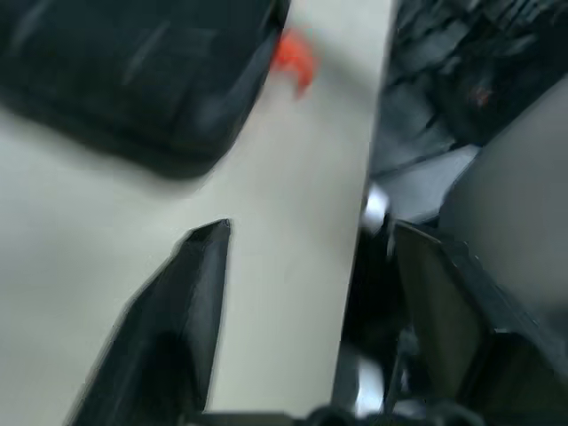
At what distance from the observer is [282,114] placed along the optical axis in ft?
0.93

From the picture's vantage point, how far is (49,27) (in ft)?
0.56

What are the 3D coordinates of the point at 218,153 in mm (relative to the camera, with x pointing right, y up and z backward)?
(-38, 37, -207)

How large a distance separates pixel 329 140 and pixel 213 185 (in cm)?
12.4

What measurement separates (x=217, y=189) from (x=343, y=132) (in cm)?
14.6

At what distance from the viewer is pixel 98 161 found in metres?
0.18

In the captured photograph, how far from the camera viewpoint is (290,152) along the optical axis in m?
0.27

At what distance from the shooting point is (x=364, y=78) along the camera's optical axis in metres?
0.37

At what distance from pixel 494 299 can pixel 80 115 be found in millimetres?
194

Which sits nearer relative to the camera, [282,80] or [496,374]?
[496,374]

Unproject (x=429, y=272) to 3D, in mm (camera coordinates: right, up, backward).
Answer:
(34, -13, -81)

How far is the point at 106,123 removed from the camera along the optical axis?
181 millimetres

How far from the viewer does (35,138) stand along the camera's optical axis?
0.567 ft

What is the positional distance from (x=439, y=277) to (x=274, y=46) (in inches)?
8.90

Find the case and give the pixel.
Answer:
[134, 72]

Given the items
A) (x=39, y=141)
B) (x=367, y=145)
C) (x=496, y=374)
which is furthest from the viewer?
(x=367, y=145)

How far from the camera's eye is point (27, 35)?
167mm

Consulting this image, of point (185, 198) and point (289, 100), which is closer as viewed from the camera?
point (185, 198)
